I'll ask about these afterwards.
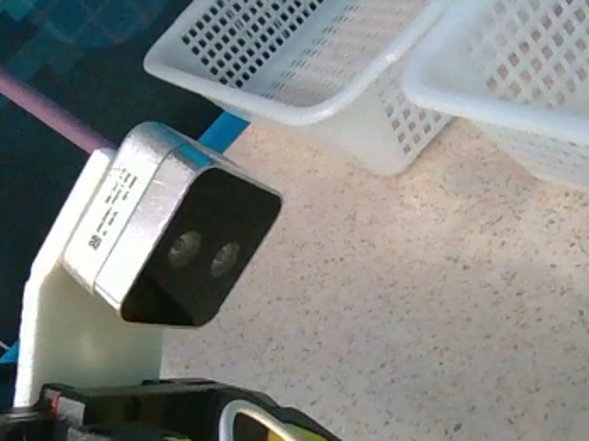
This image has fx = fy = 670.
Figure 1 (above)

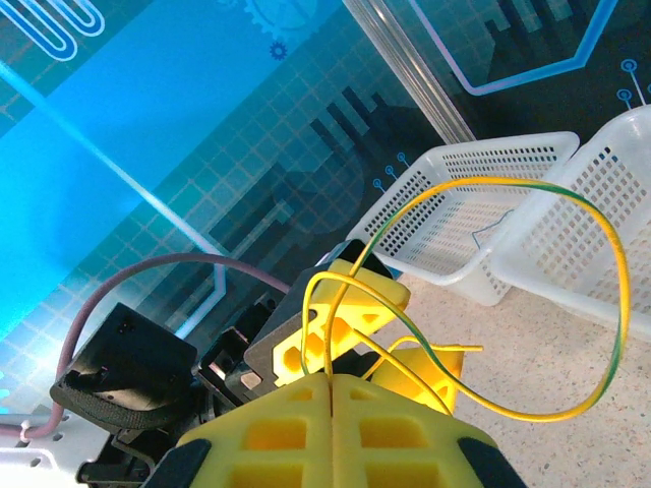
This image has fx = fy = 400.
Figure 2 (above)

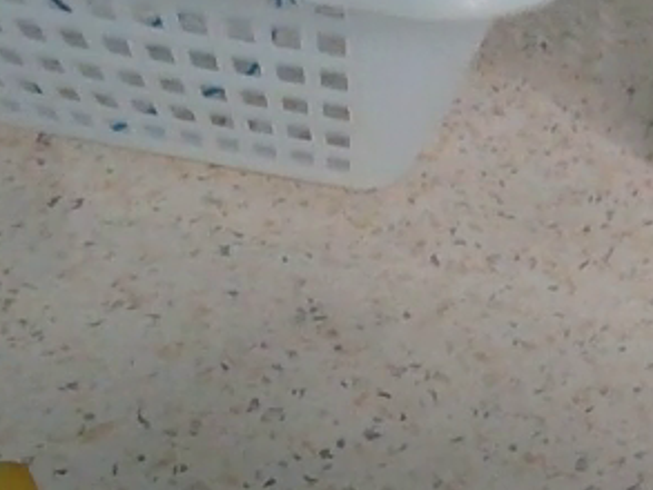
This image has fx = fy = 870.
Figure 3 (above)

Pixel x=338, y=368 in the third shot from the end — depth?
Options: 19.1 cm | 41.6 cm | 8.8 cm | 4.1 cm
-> 41.6 cm
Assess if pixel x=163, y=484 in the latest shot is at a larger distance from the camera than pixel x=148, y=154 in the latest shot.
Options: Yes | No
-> No
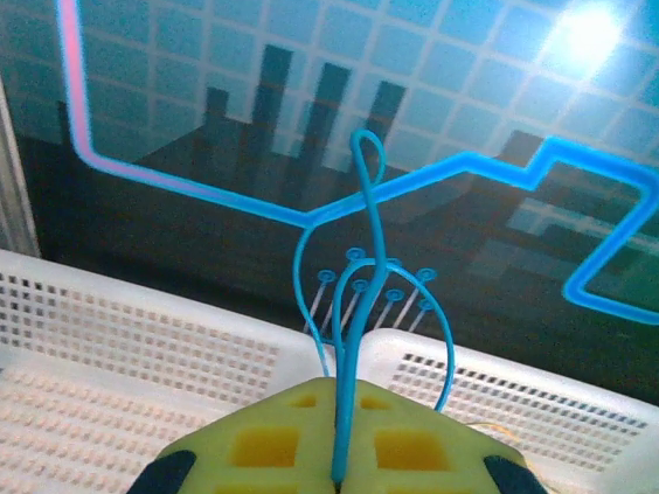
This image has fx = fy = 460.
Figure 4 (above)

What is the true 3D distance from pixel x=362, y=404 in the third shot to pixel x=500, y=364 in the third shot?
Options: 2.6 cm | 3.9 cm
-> 3.9 cm
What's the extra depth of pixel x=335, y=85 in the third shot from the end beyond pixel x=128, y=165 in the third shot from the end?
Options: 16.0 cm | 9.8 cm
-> 9.8 cm
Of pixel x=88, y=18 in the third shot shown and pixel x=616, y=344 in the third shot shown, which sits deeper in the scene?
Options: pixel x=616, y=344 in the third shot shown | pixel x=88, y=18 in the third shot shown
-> pixel x=616, y=344 in the third shot shown
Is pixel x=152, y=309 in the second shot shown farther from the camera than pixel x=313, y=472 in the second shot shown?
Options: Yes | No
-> Yes
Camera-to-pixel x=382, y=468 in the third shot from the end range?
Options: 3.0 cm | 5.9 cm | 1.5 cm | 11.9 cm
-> 5.9 cm
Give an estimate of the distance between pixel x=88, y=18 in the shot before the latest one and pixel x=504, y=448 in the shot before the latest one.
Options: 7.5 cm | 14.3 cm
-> 14.3 cm
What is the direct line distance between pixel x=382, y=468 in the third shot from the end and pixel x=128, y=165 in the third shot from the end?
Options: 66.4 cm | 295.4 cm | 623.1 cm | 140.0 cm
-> 66.4 cm
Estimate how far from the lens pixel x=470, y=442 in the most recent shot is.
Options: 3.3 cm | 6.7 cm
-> 6.7 cm
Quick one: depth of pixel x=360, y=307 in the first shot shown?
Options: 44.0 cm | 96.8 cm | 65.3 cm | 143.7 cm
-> 44.0 cm
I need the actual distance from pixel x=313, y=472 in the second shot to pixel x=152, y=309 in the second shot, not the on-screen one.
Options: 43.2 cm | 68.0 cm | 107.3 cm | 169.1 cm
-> 68.0 cm
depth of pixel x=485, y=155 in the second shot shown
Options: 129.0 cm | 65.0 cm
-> 65.0 cm
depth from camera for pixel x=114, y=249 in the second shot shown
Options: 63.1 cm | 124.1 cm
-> 63.1 cm
